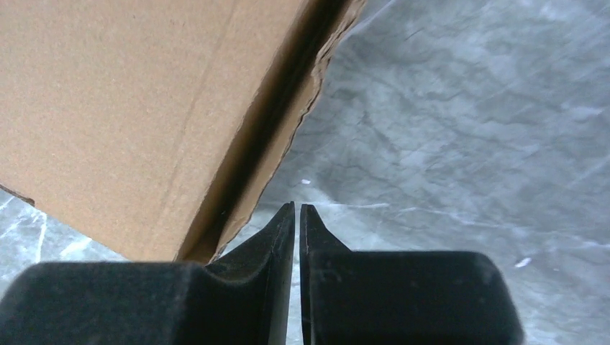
If you want to line up with the box at (162,89), is it a left or a right move?

left

What is the forward (approach-axis) distance from the jaw tips to the box at (162,89), in mm?

around 6 millimetres

